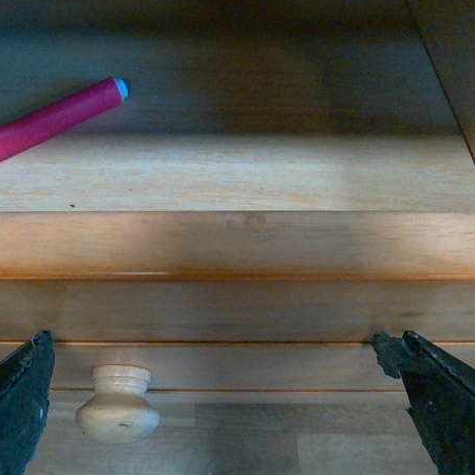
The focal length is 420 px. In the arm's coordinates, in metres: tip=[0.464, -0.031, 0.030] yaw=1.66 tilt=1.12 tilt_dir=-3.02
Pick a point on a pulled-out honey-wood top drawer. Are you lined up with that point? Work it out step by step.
Pulled-out honey-wood top drawer: pixel (183, 247)
Spot straight below the gripper: (215, 340)
Gap right in the image ≈ -0.006 m
Gap up in the image ≈ 0.004 m
Image right, in the arm's axes = (cos(yaw), sin(yaw)) = (cos(1.66), sin(1.66)) = (-0.089, 0.996)
Image up, in the arm's axes = (-sin(yaw), cos(yaw)) = (-0.996, -0.089)
Move = gap right * image right + gap up * image up = -0.006 * (-0.089, 0.996) + 0.004 * (-0.996, -0.089) = (-0.003, -0.006) m
Goal = tip + move = (0.464, -0.031) + (-0.003, -0.006) = (0.461, -0.037) m
Distance to move = sqrt((-0.003)^2 + (-0.006)^2) = 0.007 m
Lined up (within 0.02 m)? 0.007 < 0.02, so yes
